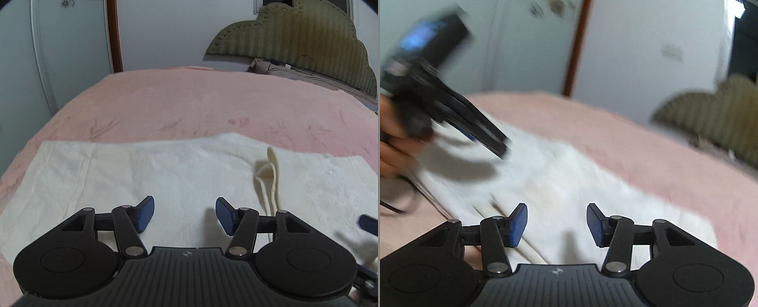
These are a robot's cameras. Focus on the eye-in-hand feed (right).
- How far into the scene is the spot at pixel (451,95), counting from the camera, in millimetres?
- 160 millimetres
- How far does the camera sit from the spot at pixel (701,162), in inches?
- 23.4 inches
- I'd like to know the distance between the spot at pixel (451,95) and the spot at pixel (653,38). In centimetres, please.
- 166.4 centimetres
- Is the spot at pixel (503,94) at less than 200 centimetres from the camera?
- Yes
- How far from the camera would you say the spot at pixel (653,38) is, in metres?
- 1.341 metres
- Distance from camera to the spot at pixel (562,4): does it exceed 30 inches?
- Yes
